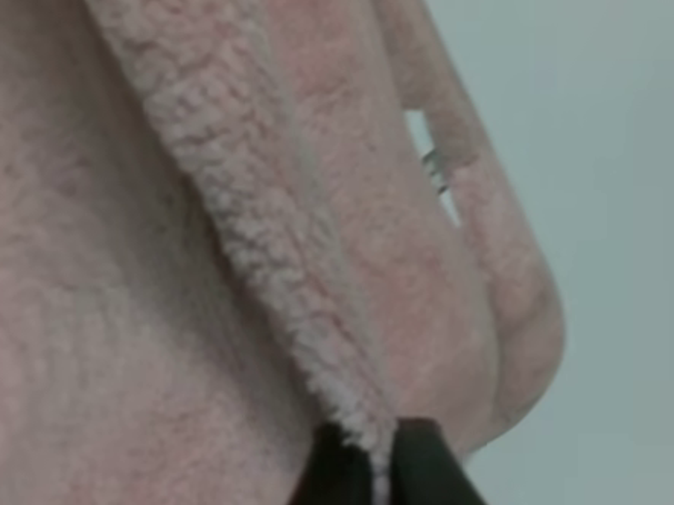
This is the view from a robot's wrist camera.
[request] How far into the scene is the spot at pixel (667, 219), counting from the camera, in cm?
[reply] ~25.0 cm
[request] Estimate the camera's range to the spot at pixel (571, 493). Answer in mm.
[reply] ~246 mm
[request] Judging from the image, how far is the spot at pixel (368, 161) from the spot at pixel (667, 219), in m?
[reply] ~0.088 m
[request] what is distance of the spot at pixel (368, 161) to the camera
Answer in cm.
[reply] ~22.0 cm
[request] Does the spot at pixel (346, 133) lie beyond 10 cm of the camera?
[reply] yep
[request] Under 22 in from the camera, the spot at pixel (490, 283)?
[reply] yep
